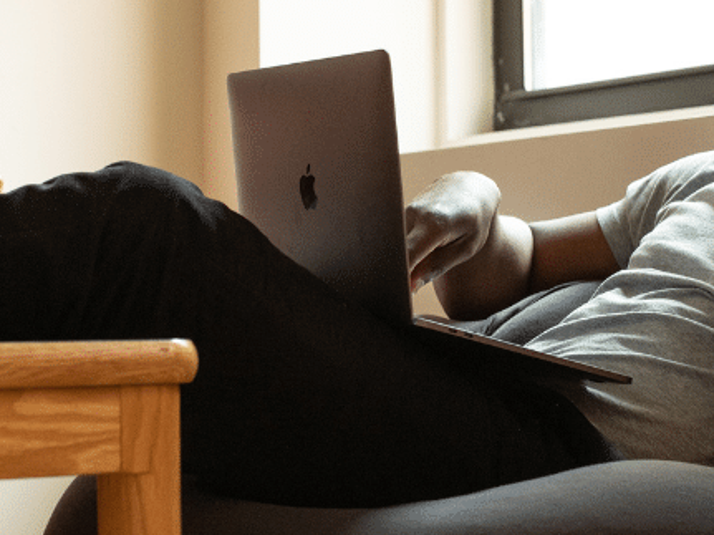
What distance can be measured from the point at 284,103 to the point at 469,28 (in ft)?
5.25

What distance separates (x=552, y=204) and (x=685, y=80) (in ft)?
1.44

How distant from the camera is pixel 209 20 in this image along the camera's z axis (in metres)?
2.62

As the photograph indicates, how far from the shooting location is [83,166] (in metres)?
2.48

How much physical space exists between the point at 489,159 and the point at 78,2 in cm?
106

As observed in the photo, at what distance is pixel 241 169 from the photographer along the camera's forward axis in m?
1.06

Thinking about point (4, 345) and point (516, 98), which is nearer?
point (4, 345)

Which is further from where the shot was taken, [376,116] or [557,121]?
[557,121]

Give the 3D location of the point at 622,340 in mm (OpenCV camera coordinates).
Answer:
(264, 73, 1160)

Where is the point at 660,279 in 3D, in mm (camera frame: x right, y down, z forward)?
(319, 12, 1226)

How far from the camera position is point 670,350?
44.9 inches

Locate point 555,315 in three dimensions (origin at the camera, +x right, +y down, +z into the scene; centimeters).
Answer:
(23, 6, 134)

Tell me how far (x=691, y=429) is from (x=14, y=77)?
1.73m

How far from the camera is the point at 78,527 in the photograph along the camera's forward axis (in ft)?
3.41

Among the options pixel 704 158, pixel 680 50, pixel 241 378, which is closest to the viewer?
pixel 241 378

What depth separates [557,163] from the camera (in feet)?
6.00

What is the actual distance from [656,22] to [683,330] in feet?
4.09

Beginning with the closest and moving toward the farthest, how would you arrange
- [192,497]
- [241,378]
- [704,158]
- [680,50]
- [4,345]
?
[4,345] < [241,378] < [192,497] < [704,158] < [680,50]

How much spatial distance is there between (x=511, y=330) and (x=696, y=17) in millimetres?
1096

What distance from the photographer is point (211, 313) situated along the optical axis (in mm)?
828

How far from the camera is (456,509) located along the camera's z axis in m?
0.82

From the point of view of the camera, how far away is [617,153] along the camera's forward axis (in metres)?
1.74

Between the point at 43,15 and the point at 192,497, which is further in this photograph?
the point at 43,15
